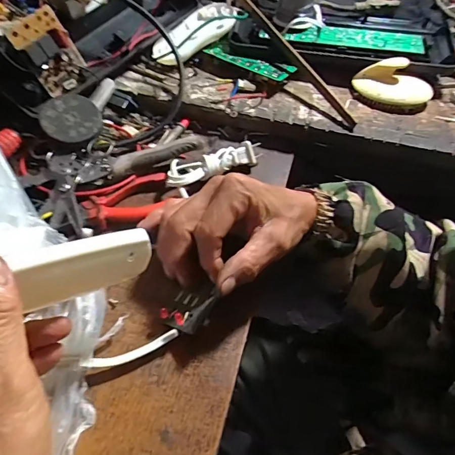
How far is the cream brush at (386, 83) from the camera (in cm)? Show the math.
Edges: (350, 89), (433, 89)
Real size parallel to the image plane ≈ 9.9 cm
Size in the image = 433 − 350 = 83 px
Focal length ≈ 370 px
Depth = focal length × real size / size in the image = 370 × 9.9 / 83 = 44.1 cm
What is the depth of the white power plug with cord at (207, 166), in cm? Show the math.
Edges: (165, 179), (256, 155)
Real size parallel to the image plane ≈ 10.0 cm
Size in the image = √((256 − 165)² + (179 − 155)²) = 94 px
Depth = focal length × real size / size in the image = 370 × 10.0 / 94 = 39.4 cm
